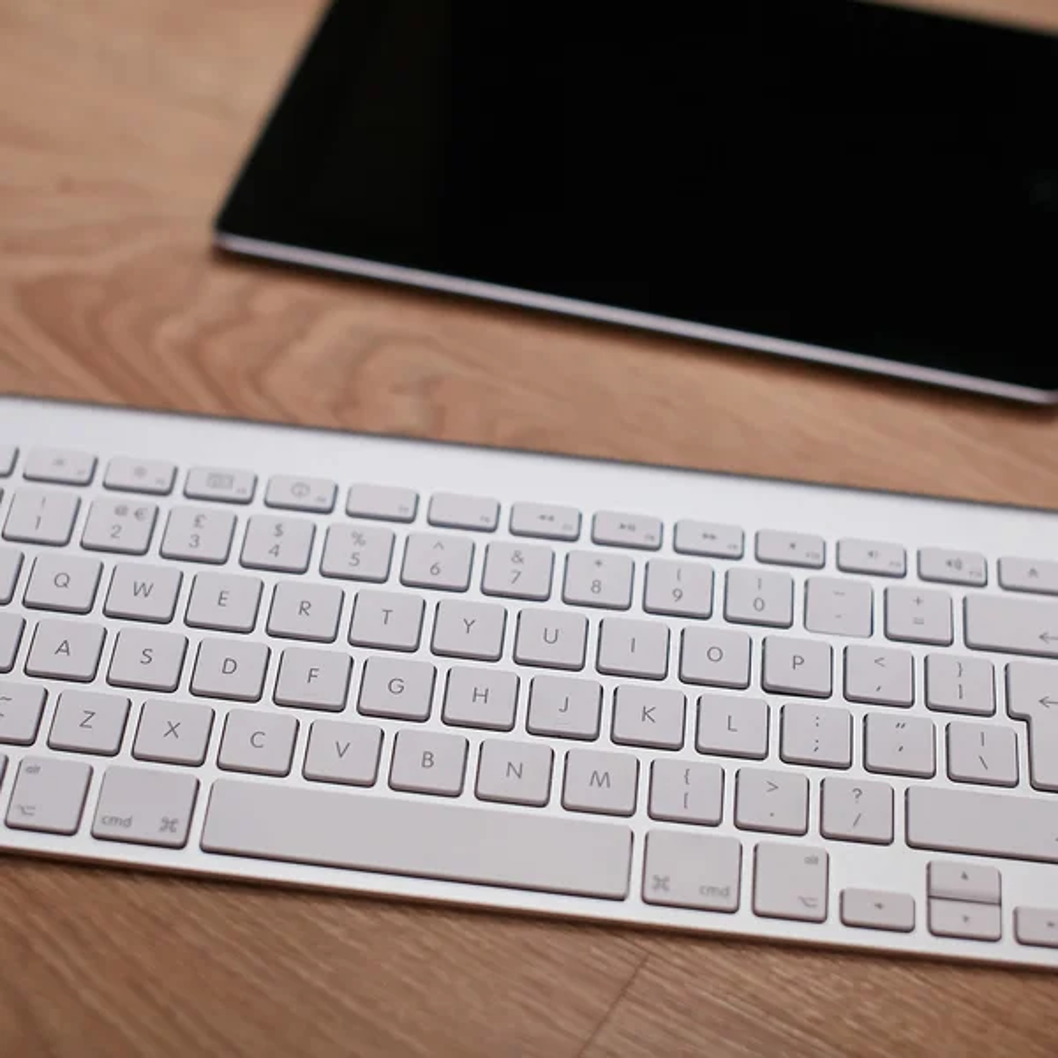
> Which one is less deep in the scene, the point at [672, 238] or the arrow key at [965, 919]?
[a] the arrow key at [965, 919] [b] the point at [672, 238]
a
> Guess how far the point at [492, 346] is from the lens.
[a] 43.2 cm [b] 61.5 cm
a
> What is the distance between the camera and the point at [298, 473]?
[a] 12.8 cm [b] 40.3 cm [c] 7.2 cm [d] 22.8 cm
b
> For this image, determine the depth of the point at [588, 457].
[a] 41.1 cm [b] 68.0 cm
a
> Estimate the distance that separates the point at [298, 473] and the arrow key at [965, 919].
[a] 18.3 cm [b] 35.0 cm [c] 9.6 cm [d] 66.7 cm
a
